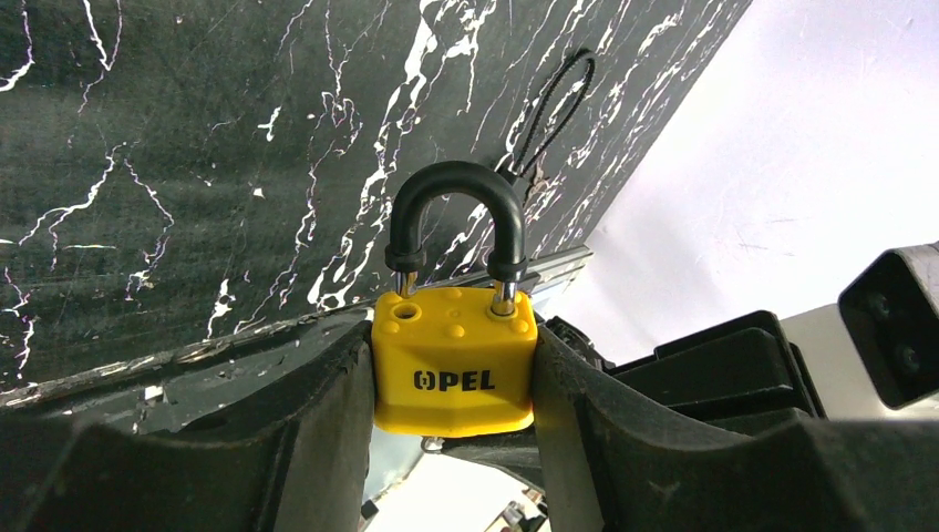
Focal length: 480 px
**A curtain is lowered over the photo from its top edge. Which of the yellow padlock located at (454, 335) or the black shackle gets covered first?
A. the black shackle
B. the yellow padlock**
A

**Viewed upside down, would the yellow padlock look lower in the photo than the black shackle?
A. yes
B. no**
B

